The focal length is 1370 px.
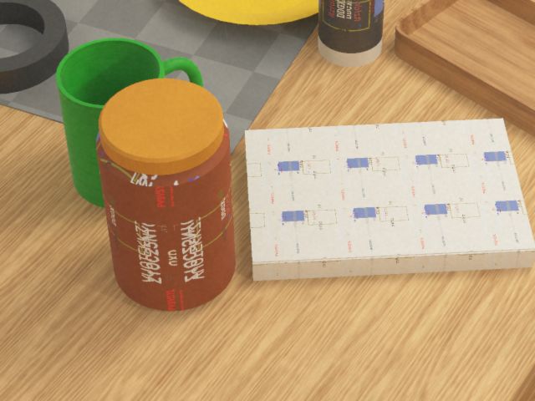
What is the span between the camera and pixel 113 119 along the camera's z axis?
89.7 cm

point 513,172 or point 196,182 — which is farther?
point 513,172

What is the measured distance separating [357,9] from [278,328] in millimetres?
297

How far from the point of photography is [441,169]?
104.7 cm

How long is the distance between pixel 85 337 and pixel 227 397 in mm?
114

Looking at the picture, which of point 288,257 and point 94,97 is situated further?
point 94,97

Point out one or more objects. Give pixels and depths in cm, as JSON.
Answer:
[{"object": "book", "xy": [384, 200], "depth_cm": 102.5}]

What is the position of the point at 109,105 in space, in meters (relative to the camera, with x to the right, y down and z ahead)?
(-0.105, -0.063, 0.906)

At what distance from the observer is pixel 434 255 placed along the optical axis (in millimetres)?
987

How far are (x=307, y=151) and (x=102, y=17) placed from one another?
26.3cm

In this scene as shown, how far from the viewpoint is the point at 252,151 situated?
3.489 feet

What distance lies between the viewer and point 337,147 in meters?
1.06

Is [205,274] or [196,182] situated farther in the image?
[205,274]

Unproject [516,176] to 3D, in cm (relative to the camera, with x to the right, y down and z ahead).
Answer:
(18.9, -1.8, 104.0)

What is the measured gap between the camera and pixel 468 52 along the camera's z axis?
1169 millimetres

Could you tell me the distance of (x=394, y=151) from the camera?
3.481 feet

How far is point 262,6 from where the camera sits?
1.21 metres

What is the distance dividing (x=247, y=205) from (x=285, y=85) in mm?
143
